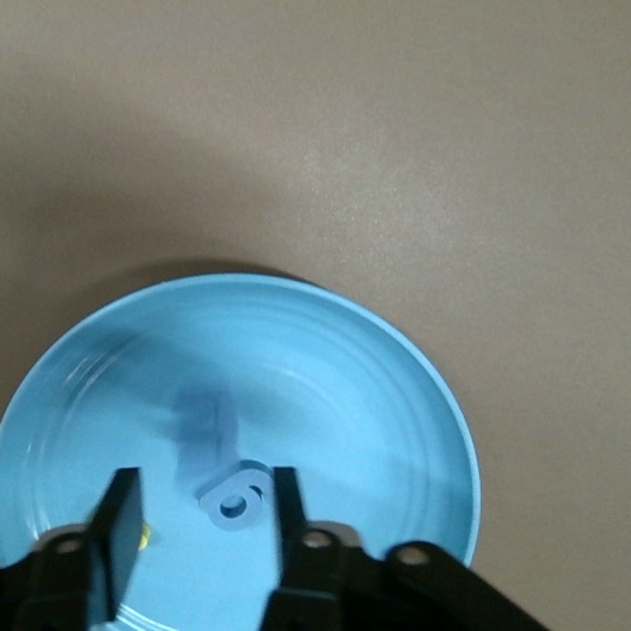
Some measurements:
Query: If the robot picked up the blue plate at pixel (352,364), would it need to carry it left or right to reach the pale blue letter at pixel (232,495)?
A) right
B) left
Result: B
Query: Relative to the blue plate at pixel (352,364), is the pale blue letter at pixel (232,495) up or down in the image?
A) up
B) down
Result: B
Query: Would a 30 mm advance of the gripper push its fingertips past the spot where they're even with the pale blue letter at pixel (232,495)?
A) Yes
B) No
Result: B
